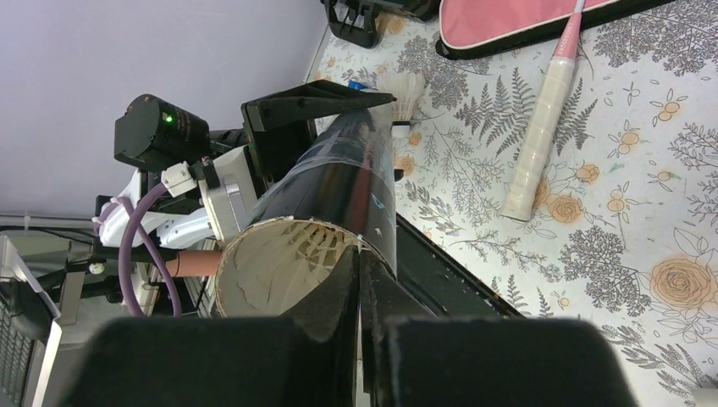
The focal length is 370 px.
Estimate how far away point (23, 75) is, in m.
0.534
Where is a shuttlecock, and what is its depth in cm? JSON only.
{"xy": [402, 85], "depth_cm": 48.0}
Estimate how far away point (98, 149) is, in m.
0.639
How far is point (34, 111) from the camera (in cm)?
56.1
